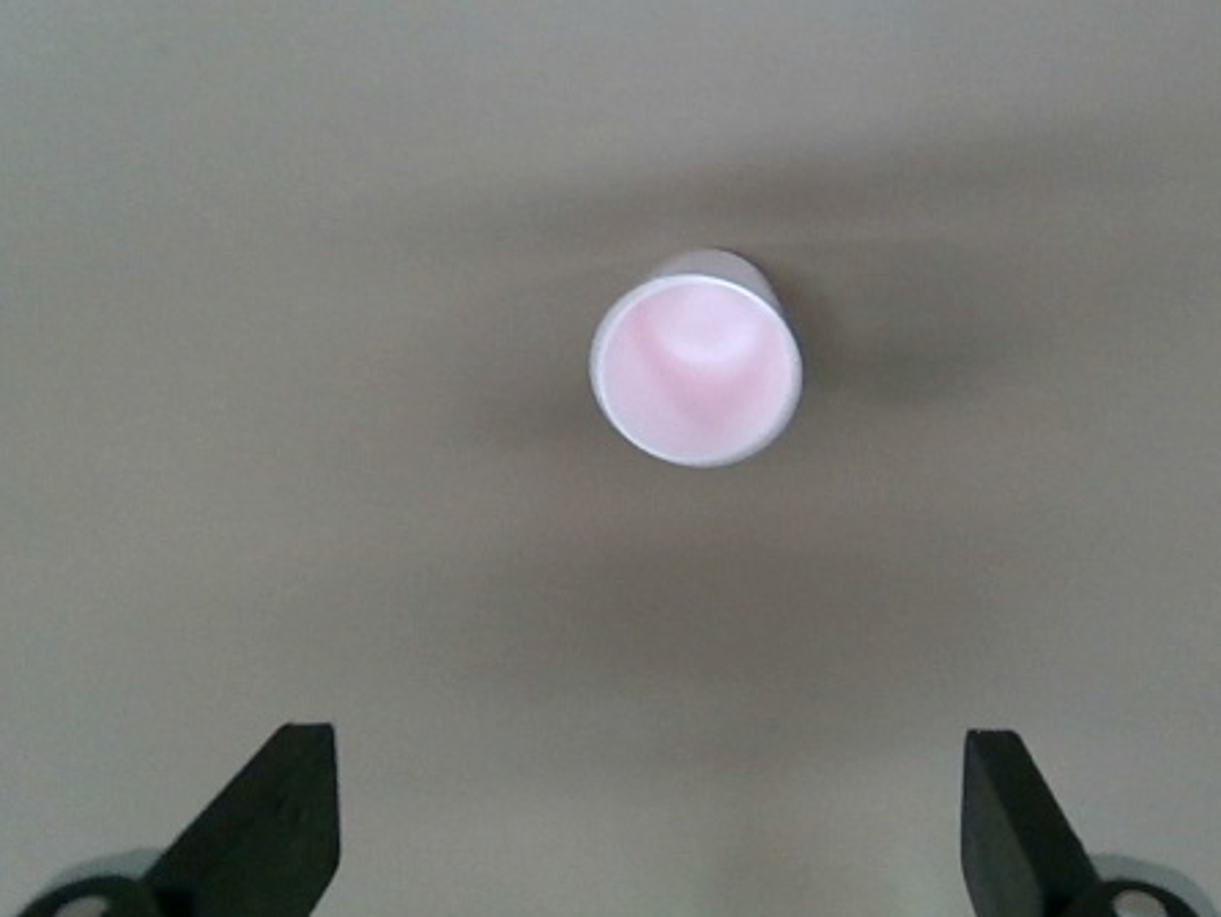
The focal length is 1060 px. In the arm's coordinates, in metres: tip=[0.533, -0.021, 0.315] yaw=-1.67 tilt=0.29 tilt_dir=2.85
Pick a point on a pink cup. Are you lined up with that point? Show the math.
Pink cup: at (693, 351)
Spot straight below the gripper: (739, 226)
Offset right in the picture ≈ -0.020 m
Offset up in the picture ≈ -0.051 m
Picture right, in the arm's axes = (cos(yaw), sin(yaw)) = (cos(-1.67), sin(-1.67)) = (-0.099, -0.995)
Picture up, in the arm's axes = (-sin(yaw), cos(yaw)) = (0.995, -0.099)
Move = offset right × picture right + offset up × picture up = -0.020 × (-0.099, -0.995) + (-0.051) × (0.995, -0.099) = (-0.049, 0.025) m
Target = tip + move = (0.533, -0.021) + (-0.049, 0.025) = (0.484, 0.004) m
Length of the move = √((-0.049)² + 0.025²) = 0.055 m
Lined up (within 0.02 m)? 0.055 ≥ 0.02, so no
